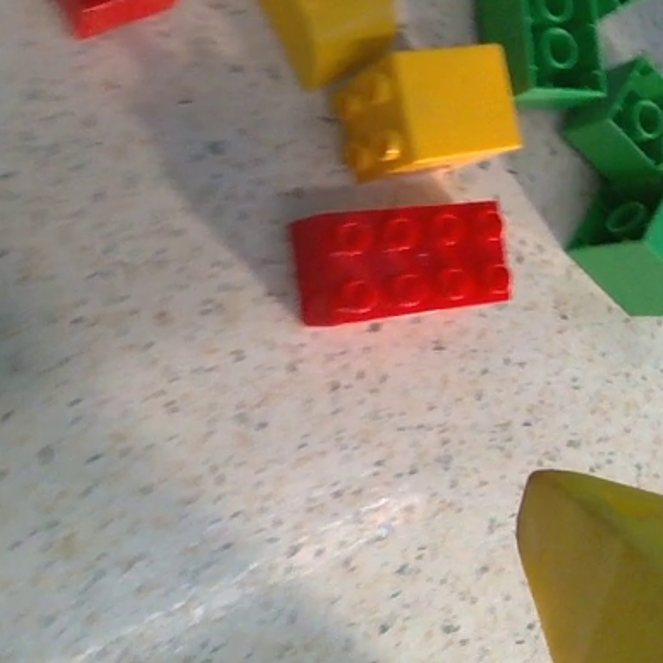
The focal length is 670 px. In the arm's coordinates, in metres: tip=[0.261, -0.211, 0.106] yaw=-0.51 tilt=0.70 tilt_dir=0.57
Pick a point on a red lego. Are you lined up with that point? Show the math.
Red lego: pixel (401, 261)
Where the gripper would land, going straight down: (116, 428)
Error right in the image: about 0.076 m
Error up in the image: about 0.047 m
Image right, in the arm's axes = (cos(yaw), sin(yaw)) = (cos(-0.51), sin(-0.51)) = (0.873, -0.488)
Image up, in the arm's axes = (-sin(yaw), cos(yaw)) = (0.488, 0.873)
Move = error right * image right + error up * image up = 0.076 * (0.873, -0.488) + 0.047 * (0.488, 0.873) = (0.089, 0.004) m
Target = tip + move = (0.261, -0.211) + (0.089, 0.004) = (0.350, -0.207) m
Distance to move = sqrt(0.089^2 + 0.004^2) = 0.089 m
Lined up (within 0.02 m)? 0.089 >= 0.02, so no
